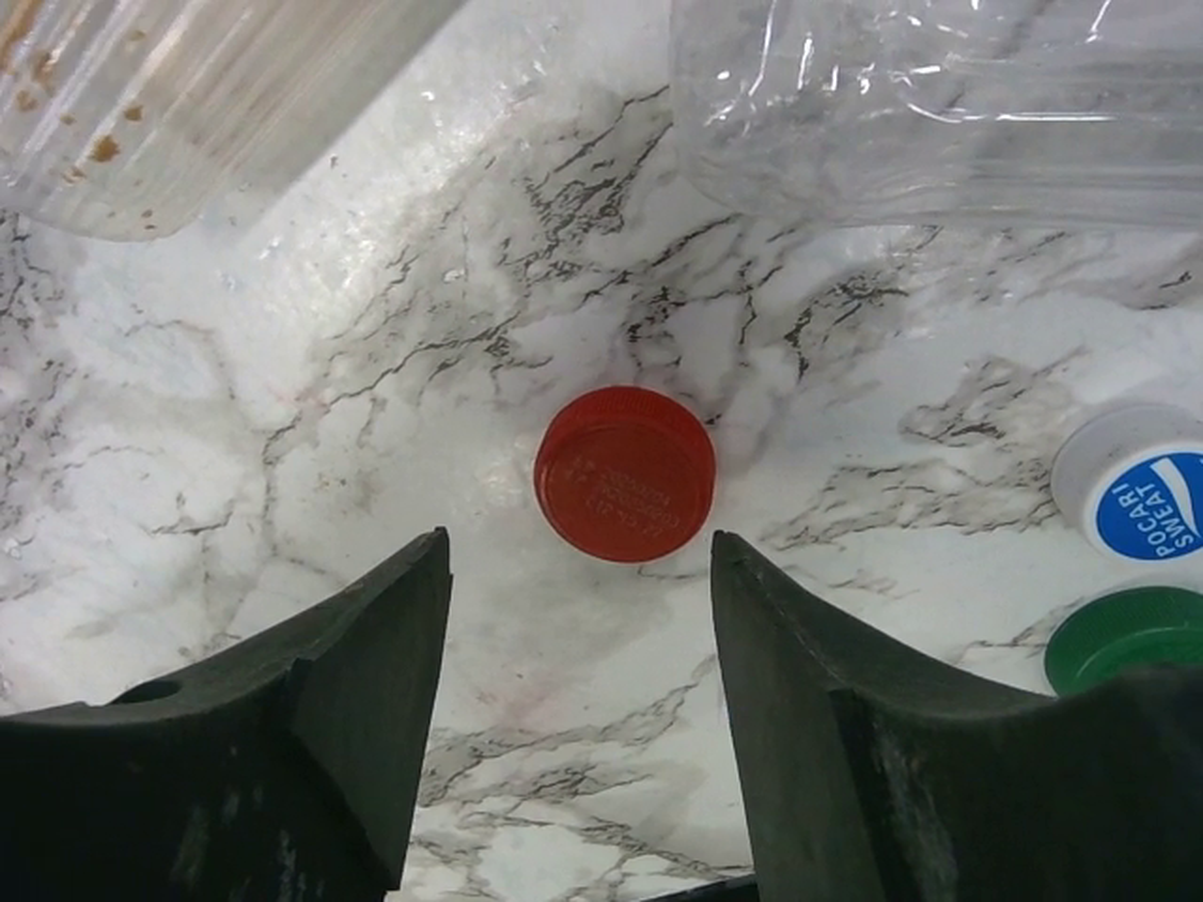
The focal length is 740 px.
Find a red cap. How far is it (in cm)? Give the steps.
Location: (624, 465)
Opposite edges: (536, 475), (715, 475)
Size in the image = 715 - 536 = 179 px
Physical size ~ 3.9 cm
Distance from the camera = focal length * physical size / size in the image = 740 * 3.9 / 179 = 16.1 cm
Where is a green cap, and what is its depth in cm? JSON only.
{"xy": [1138, 628], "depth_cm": 16.1}
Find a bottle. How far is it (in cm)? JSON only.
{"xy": [824, 111], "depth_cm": 13.0}
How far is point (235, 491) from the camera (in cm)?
19.4
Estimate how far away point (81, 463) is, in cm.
19.7
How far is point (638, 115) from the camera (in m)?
0.135
